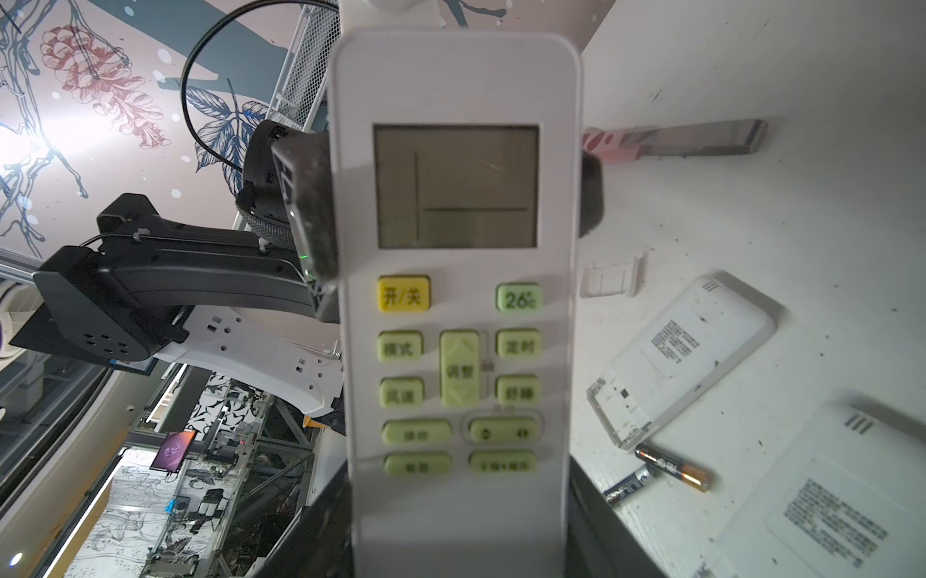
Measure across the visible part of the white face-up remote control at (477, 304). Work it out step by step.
Physical span: about 5.1 cm
Endpoints: (340, 304), (573, 304)
Apparent span = 573 - 340 = 233 px
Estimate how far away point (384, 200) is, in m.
0.068
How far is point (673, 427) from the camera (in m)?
0.223
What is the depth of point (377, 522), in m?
0.078
